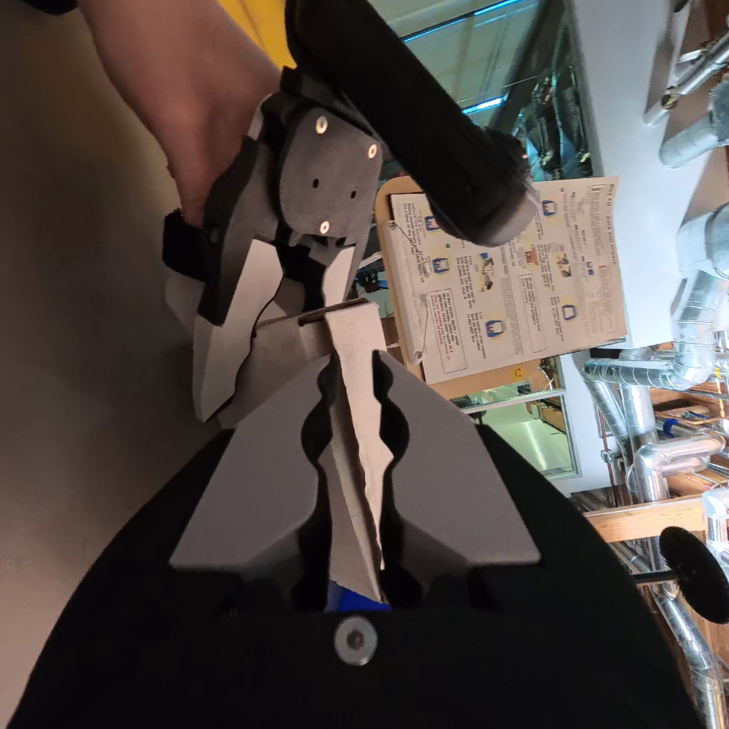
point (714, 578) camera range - 151.2 centimeters
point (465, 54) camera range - 411.3 centimeters
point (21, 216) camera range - 13.8 centimeters
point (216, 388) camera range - 18.0 centimeters
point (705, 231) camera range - 236.6 centimeters
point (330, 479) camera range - 16.5 centimeters
